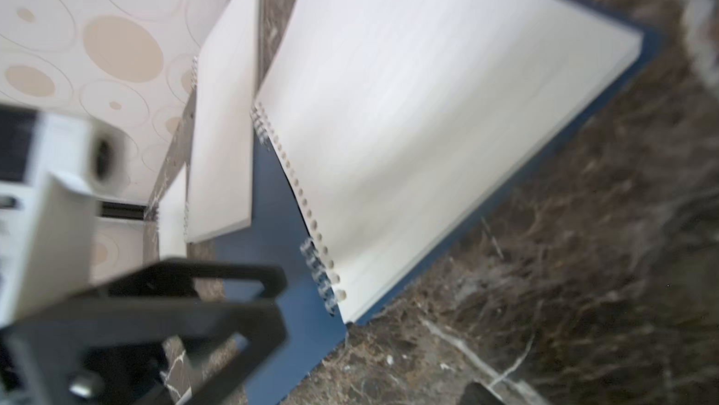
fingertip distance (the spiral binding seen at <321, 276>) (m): 0.101
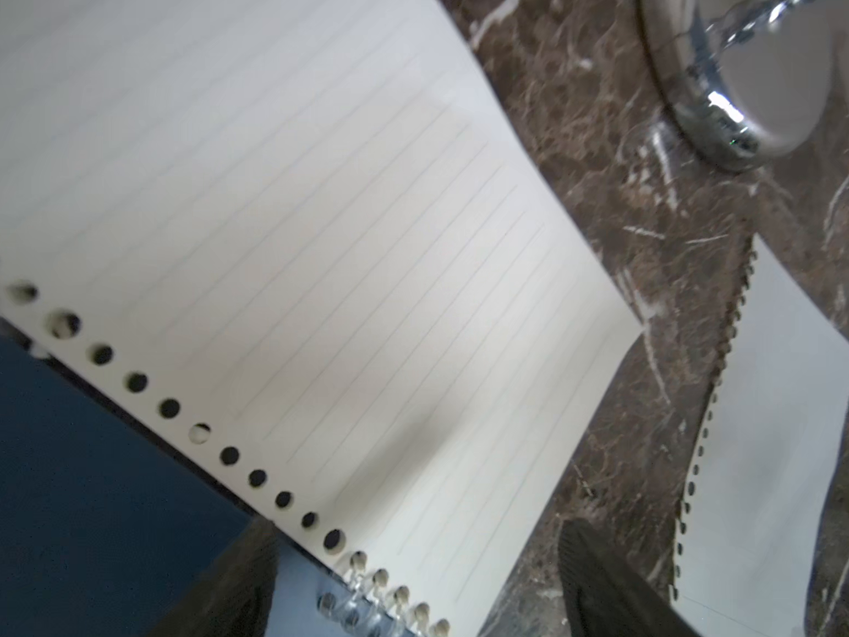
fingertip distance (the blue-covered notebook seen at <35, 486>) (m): 0.092
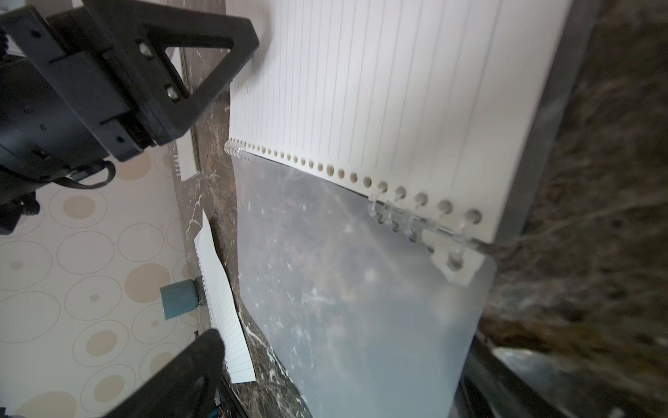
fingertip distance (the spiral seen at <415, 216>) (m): 0.059
